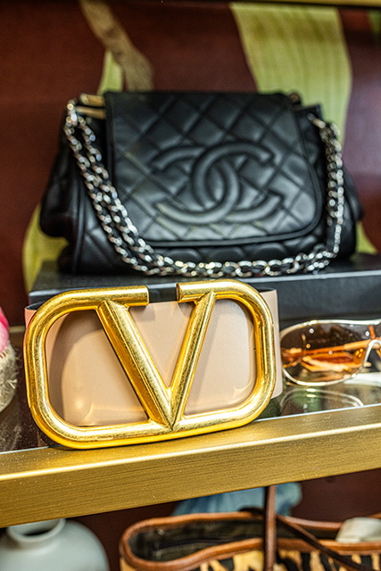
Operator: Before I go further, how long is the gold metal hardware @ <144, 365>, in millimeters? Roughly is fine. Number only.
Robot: 128
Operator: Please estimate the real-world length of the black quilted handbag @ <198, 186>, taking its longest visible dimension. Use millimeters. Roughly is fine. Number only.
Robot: 235
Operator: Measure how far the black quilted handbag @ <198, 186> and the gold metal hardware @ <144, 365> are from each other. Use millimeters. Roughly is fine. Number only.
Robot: 223
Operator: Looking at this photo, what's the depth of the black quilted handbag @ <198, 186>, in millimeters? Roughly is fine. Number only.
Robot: 560
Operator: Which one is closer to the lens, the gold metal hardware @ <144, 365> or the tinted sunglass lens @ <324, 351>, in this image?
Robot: gold metal hardware
